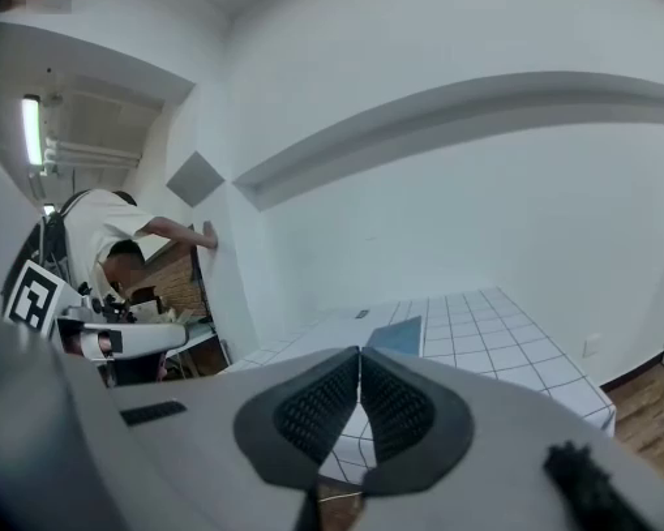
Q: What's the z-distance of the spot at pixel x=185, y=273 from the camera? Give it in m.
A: 1.568 m
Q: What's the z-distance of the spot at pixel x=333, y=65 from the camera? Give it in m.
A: 0.565 m
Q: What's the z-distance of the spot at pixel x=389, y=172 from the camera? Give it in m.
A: 0.691 m
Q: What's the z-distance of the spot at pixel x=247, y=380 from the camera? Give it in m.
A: 0.071 m
